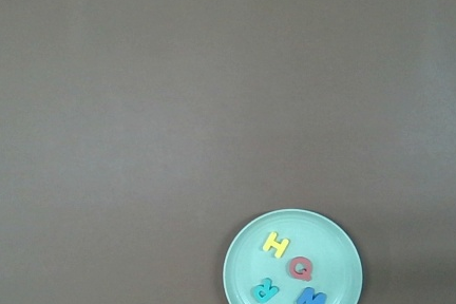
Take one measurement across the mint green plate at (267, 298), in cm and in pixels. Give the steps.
Actual size ≈ 19.7 cm
Edges: (224, 276), (361, 276)
Size in the image = 361 - 224 = 137 px
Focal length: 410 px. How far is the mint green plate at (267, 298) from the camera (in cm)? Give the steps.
Depth = focal length * actual size / size in the image = 410 * 19.7 / 137 = 59.0 cm
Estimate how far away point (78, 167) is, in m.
0.642
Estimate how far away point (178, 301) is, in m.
0.638
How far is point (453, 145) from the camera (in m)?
0.584
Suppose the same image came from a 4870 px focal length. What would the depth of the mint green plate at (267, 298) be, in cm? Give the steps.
Depth = focal length * actual size / size in the image = 4870 * 19.7 / 137 = 700.3 cm
